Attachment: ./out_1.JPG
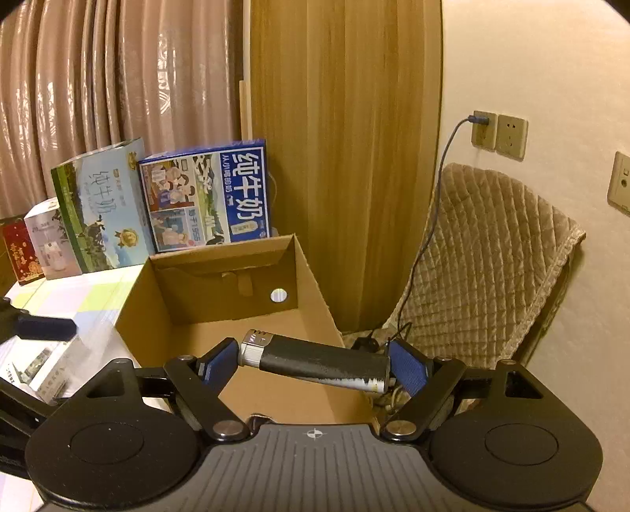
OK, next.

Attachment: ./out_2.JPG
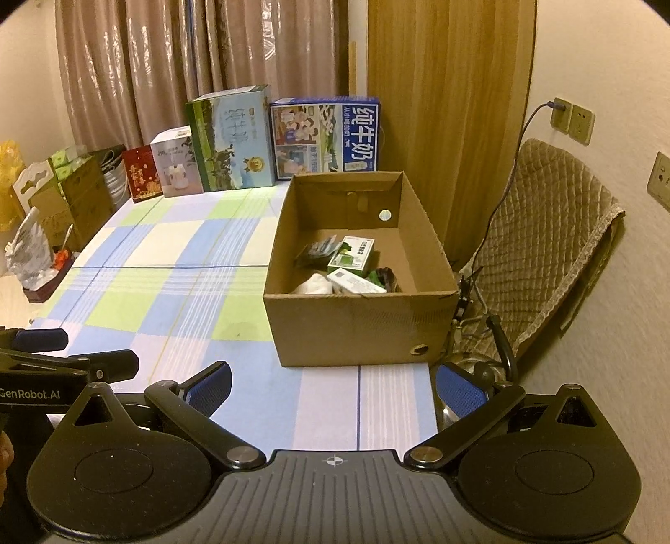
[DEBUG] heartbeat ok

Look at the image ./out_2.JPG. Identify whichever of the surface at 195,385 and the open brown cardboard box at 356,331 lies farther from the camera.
the open brown cardboard box at 356,331
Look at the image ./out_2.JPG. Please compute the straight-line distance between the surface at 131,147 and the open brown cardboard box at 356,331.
1893 mm
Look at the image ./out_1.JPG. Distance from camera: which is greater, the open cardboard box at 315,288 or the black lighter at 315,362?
the open cardboard box
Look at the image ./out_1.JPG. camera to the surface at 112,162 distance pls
461 mm
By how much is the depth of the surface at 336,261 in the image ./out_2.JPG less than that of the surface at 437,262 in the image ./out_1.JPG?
213 mm
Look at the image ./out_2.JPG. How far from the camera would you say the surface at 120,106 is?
1286 mm
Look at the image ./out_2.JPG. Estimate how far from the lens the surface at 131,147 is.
1461 mm
